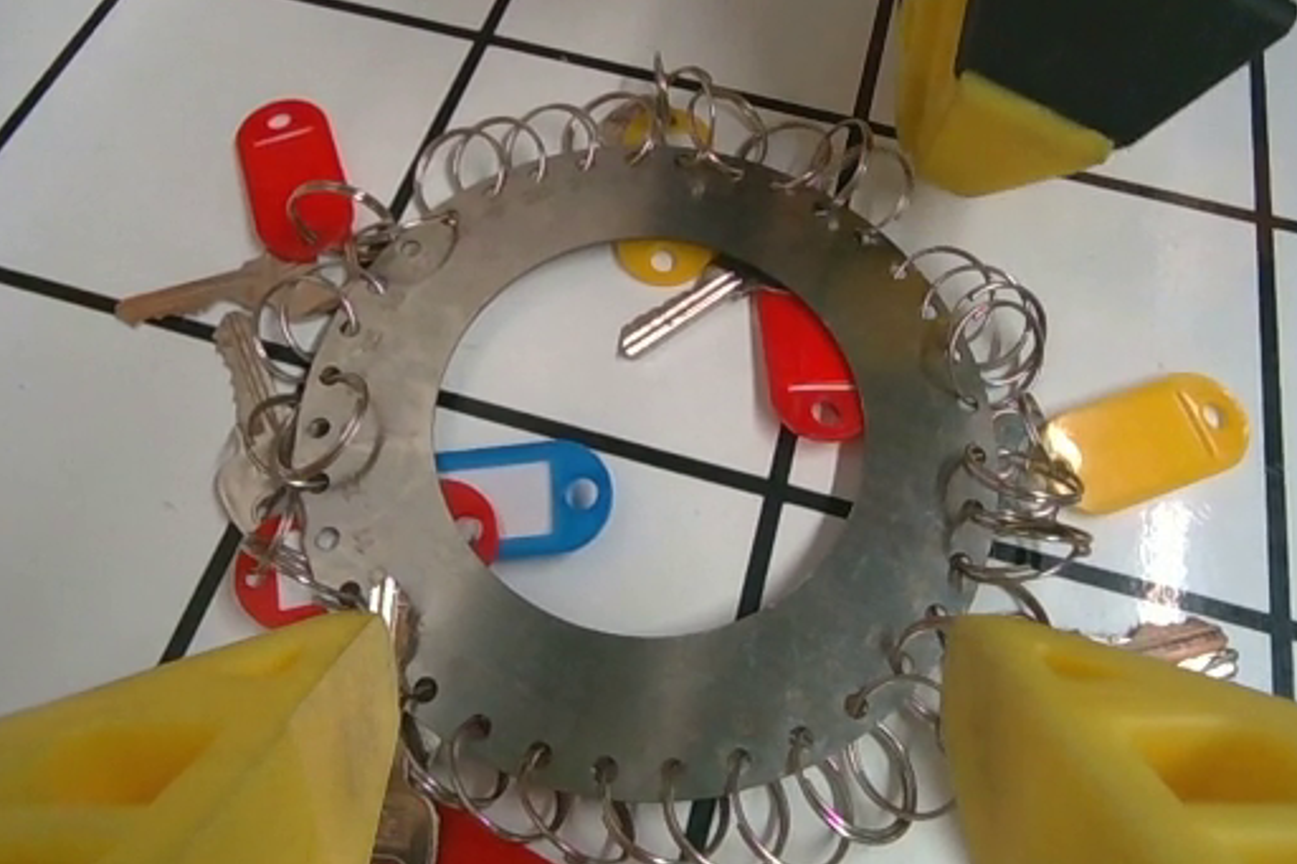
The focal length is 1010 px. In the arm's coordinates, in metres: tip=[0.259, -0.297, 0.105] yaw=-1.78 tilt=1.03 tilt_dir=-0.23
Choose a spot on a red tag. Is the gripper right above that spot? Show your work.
Red tag: at (477, 862)
Where the gripper would land: (651, 784)
Offset right in the image ~ -0.028 m
Offset up in the image ~ -0.011 m
Image right, in the arm's axes = (cos(yaw), sin(yaw)) = (cos(-1.78), sin(-1.78)) = (-0.208, -0.978)
Image up, in the arm's axes = (-sin(yaw), cos(yaw)) = (0.978, -0.208)
Move = offset right * image right + offset up * image up = -0.028 * (-0.208, -0.978) + (-0.011) * (0.978, -0.208) = (-0.005, 0.030) m
Target = tip + move = (0.259, -0.297) + (-0.005, 0.030) = (0.254, -0.267) m
Length of the move = sqrt((-0.005)**2 + 0.030**2) = 0.030 m
Lined up (within 0.02 m)? 0.030 >= 0.02, so no
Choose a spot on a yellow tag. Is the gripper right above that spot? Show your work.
Yellow tag: at (1171, 432)
Where the gripper would land: (651, 784)
Offset right in the image ~ 0.108 m
Offset up in the image ~ 0.068 m
Image right, in the arm's axes = (cos(yaw), sin(yaw)) = (cos(-1.78), sin(-1.78)) = (-0.208, -0.978)
Image up, in the arm's axes = (-sin(yaw), cos(yaw)) = (0.978, -0.208)
Move = offset right * image right + offset up * image up = 0.108 * (-0.208, -0.978) + 0.068 * (0.978, -0.208) = (0.044, -0.120) m
Target = tip + move = (0.259, -0.297) + (0.044, -0.120) = (0.303, -0.417) m
Length of the move = sqrt(0.044**2 + (-0.120)**2) = 0.128 m
Lined up (within 0.02 m)? 0.128 >= 0.02, so no
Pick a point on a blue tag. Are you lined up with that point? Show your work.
Blue tag: at (578, 480)
Where the gripper would land: (651, 784)
Offset right in the image ~ -0.015 m
Offset up in the image ~ 0.055 m
Image right, in the arm's axes = (cos(yaw), sin(yaw)) = (cos(-1.78), sin(-1.78)) = (-0.208, -0.978)
Image up, in the arm's axes = (-sin(yaw), cos(yaw)) = (0.978, -0.208)
Move = offset right * image right + offset up * image up = -0.015 * (-0.208, -0.978) + 0.055 * (0.978, -0.208) = (0.057, 0.003) m
Target = tip + move = (0.259, -0.297) + (0.057, 0.003) = (0.316, -0.294) m
Length of the move = sqrt(0.057**2 + 0.003**2) = 0.057 m
Lined up (within 0.02 m)? 0.057 >= 0.02, so no
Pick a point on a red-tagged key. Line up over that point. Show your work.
Red-tagged key: at (804, 366)
Where the gripper would land: (651, 784)
Offset right in the image ~ 0.032 m
Offset up in the image ~ 0.080 m
Image right, in the arm's axes = (cos(yaw), sin(yaw)) = (cos(-1.78), sin(-1.78)) = (-0.208, -0.978)
Image up, in the arm's axes = (-sin(yaw), cos(yaw)) = (0.978, -0.208)
Move = offset right * image right + offset up * image up = 0.032 * (-0.208, -0.978) + 0.080 * (0.978, -0.208) = (0.072, -0.048) m
Target = tip + move = (0.259, -0.297) + (0.072, -0.048) = (0.331, -0.345) m
Length of the move = sqrt(0.072**2 + (-0.048)**2) = 0.087 m
Lined up before the move (within 0.02 m)? 0.087 >= 0.02, so no
